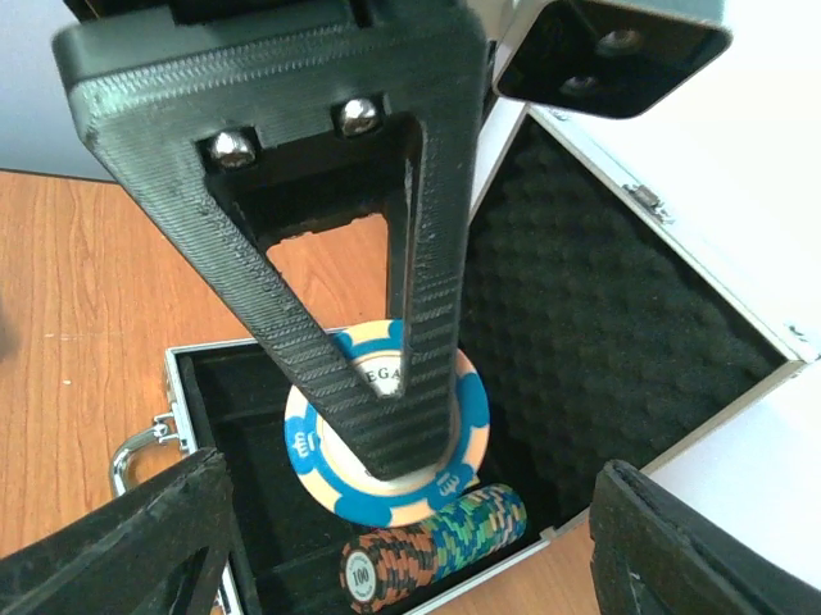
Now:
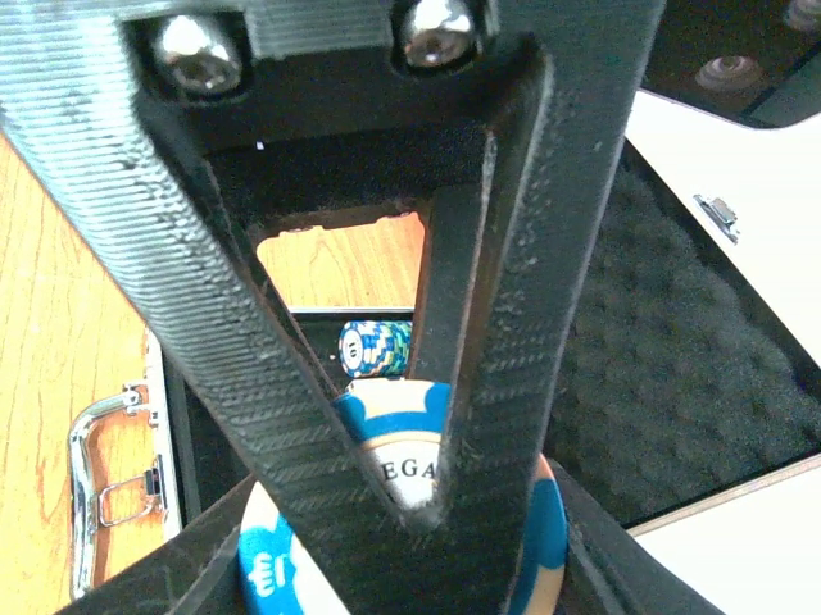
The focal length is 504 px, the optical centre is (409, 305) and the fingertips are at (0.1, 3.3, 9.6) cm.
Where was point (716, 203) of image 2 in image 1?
[641, 189]
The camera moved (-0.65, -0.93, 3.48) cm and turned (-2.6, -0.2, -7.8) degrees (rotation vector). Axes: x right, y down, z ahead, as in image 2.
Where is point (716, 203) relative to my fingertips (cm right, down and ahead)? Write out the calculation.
Match in image 1: (641, 189)
Lens distortion: small
With the camera's turn undone = (641, 189) rotated by (2.6, 0.2, 7.8) degrees = (661, 198)
Shift in x = 661 − 716 = -55 px
Pixels from centre = 661 − 409 = 252 px
Depth = (focal length × move right − pixels from centre × move ahead) ÷ shift = (504 × (-0.65) − 252 × 3.48) ÷ (-55) = (-327.6 − 876.96) ÷ (-55) = -1204.56 ÷ (-55) = 21.9 cm
Right of the camera ≈ 13.5 cm
Down from the camera ≈ -4.5 cm
Offset = (right, down, depth) − fingertips = (13.5, -4.5, 21.9) − (0.1, 3.3, 9.6) = (13.4, -7.8, 12.3) cm
Is that point where the fingertips would close? no
